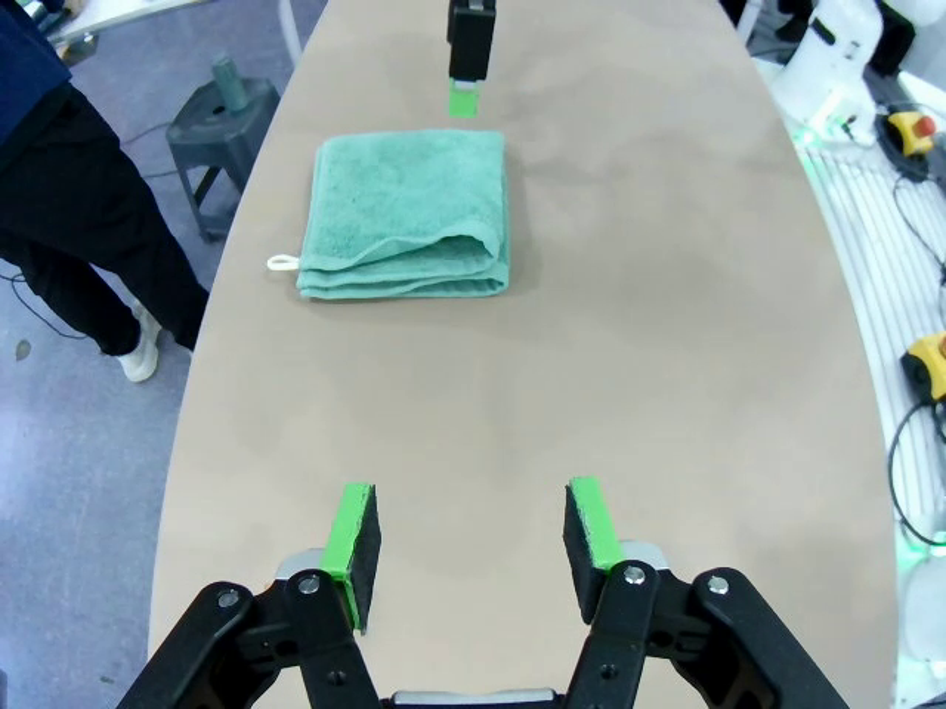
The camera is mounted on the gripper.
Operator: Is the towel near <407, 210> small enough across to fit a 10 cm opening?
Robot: nope
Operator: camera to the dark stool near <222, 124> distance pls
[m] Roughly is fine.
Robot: Depth: 1.16 m.
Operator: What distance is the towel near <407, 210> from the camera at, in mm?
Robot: I'd say 444 mm.
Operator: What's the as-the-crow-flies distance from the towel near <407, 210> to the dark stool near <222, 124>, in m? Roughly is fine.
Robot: Around 1.03 m, point to point.
